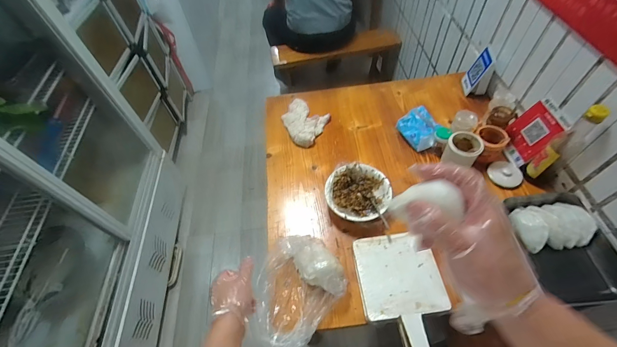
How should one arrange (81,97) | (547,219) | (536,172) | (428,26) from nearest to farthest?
1. (547,219)
2. (536,172)
3. (81,97)
4. (428,26)

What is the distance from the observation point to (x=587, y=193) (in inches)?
27.04

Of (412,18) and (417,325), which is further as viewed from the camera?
(412,18)

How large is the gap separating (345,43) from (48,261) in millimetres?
1744

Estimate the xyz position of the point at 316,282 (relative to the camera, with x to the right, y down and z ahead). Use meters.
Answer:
(0.018, 0.239, 0.632)

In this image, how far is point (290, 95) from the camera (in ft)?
3.498

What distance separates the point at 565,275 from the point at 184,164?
178.0 cm

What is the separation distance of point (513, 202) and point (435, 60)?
33.35 inches

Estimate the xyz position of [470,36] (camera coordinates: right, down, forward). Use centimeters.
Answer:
(59.0, -49.9, 104.3)

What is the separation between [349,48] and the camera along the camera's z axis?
1726 mm

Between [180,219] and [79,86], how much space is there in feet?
2.455

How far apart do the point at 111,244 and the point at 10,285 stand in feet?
1.377

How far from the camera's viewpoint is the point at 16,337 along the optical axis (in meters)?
0.697

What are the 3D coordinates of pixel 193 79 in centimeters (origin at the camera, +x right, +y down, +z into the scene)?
(-86.1, -70.3, 215.8)

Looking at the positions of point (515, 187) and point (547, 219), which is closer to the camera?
point (547, 219)

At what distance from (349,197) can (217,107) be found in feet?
5.387

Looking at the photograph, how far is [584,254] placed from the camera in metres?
0.668

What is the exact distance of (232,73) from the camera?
7.467ft

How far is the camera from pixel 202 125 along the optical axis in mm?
2017

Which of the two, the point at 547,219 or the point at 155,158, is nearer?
the point at 547,219

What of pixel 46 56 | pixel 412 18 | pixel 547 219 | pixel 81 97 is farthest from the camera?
pixel 412 18

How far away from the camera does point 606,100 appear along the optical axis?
1.987ft

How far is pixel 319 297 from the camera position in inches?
25.70
